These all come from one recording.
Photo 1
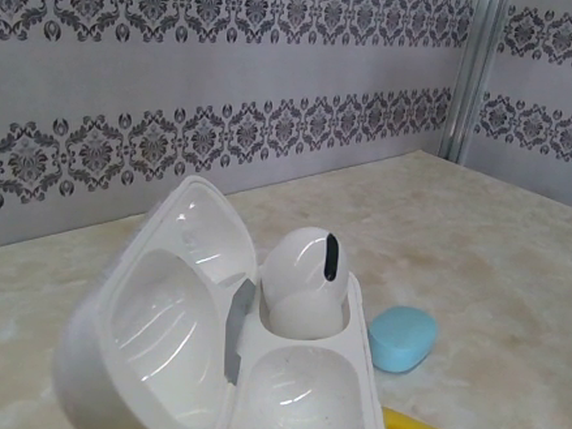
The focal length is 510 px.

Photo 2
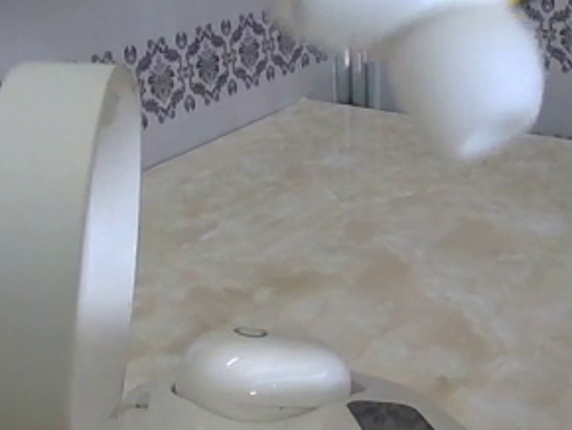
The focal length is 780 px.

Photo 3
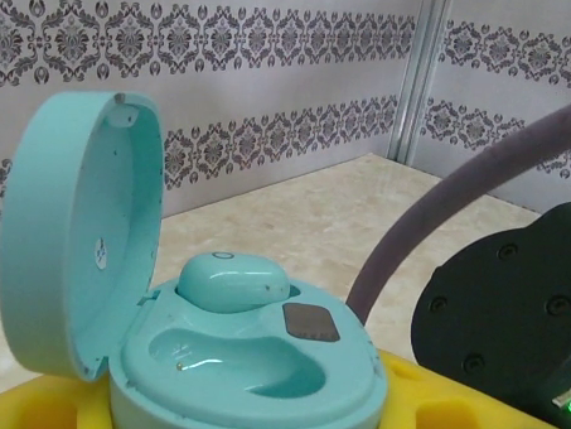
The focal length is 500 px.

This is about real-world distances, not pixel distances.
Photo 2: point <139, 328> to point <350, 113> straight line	41.3 cm
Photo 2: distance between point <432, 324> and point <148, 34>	35.8 cm
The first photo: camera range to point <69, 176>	46.6 cm
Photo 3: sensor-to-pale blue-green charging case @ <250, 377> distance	7.3 cm
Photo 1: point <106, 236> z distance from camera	48.0 cm
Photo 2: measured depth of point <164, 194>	61.4 cm
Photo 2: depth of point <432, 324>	42.2 cm
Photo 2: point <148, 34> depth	64.2 cm
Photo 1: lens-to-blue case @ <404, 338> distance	35.2 cm
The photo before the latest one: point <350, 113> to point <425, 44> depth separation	72.1 cm
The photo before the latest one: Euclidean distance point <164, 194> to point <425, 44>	56.3 cm
